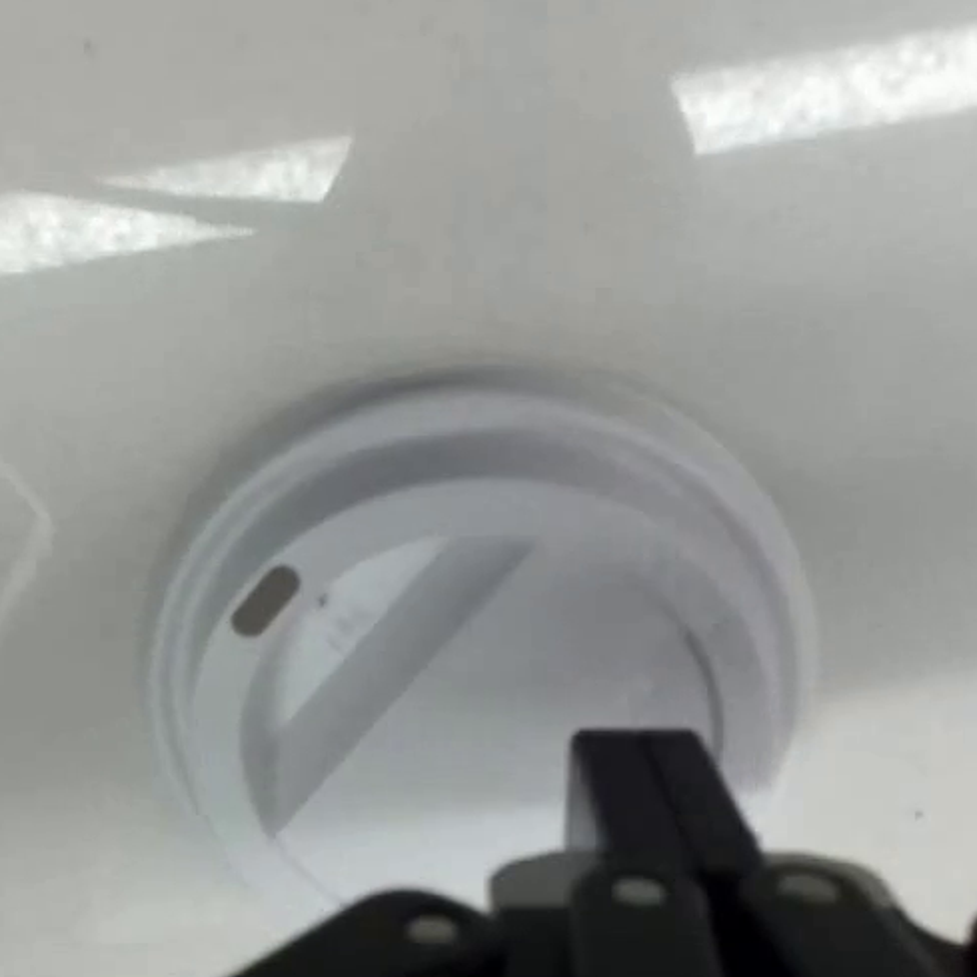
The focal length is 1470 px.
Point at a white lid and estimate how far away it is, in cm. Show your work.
Pixel: (492, 574)
Endpoints: (159, 741), (781, 521)
Size in the image = sqrt((781 - 159)^2 + (741 - 521)^2) = 660 px
Real size: about 9.0 cm
Distance from the camera = focal length * real size / size in the image = 1470 * 9.0 / 660 = 20.0 cm
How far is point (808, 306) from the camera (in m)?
0.18
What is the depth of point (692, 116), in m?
0.17
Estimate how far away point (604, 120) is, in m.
0.17
